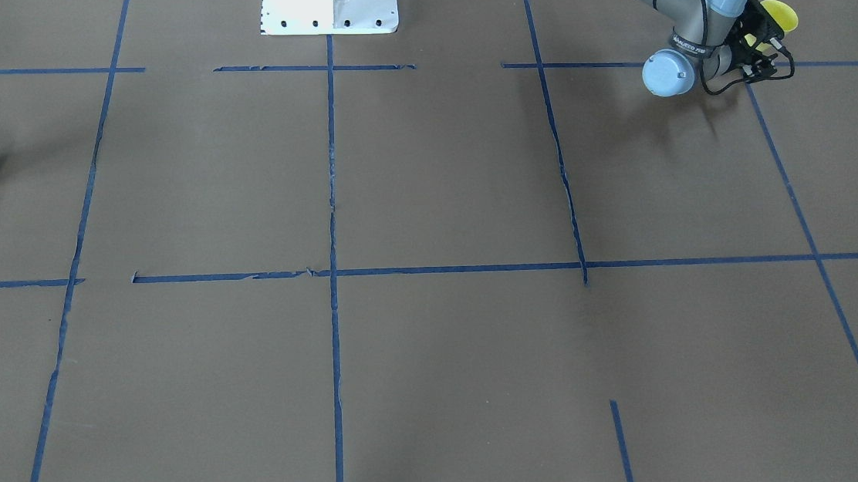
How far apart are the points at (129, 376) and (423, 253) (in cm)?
47.0
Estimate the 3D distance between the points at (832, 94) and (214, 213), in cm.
117.6
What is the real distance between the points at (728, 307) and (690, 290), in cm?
6.3
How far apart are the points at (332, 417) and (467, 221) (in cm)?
37.2
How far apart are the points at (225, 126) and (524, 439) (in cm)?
69.1
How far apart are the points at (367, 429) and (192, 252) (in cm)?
38.0
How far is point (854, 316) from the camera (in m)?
0.843
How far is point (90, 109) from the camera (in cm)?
93.7
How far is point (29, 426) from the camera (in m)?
0.727
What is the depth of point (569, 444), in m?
0.747
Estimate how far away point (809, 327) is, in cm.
83.5
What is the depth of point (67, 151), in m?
0.906
